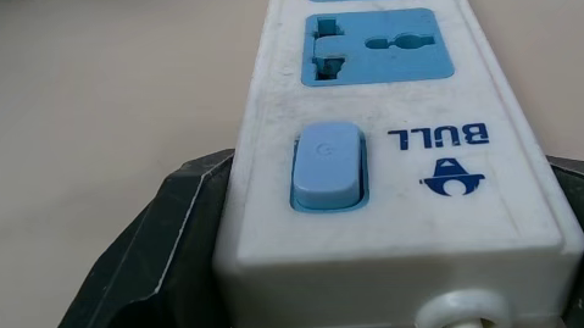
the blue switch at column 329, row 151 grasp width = 11 mm.
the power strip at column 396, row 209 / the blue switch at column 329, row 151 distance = 14 mm.
